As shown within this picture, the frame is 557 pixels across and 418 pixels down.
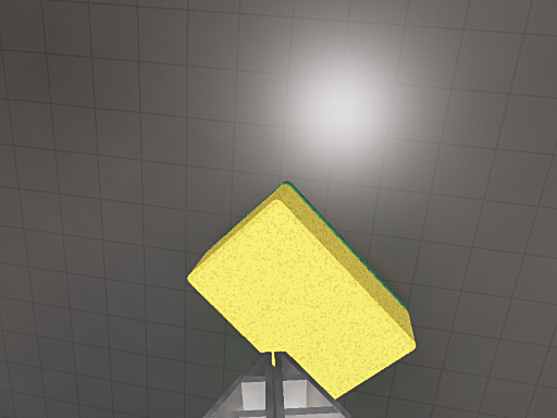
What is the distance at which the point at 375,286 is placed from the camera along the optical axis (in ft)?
0.723

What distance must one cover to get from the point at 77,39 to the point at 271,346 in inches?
7.26

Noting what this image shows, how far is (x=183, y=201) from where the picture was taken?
9.56 inches

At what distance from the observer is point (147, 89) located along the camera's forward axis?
22.6cm

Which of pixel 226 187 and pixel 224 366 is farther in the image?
pixel 224 366

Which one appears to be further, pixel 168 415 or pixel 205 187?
pixel 168 415

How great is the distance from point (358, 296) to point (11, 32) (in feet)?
0.728

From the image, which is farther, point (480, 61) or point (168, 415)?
point (168, 415)

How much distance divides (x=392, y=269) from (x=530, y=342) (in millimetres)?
85

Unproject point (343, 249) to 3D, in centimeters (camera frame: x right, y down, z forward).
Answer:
(3.2, 2.0, 22.0)

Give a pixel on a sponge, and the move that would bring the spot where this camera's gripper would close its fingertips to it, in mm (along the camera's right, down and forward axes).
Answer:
(305, 293), offset (14, -10, 68)

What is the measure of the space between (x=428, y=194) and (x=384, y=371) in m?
0.110

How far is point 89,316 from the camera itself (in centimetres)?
27.8

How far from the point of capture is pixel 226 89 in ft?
0.720

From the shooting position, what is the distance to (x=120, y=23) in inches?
8.56

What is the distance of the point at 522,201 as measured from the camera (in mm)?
214

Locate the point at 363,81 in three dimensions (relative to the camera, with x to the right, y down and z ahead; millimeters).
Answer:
(41, -61, 208)

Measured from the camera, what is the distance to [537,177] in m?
0.210
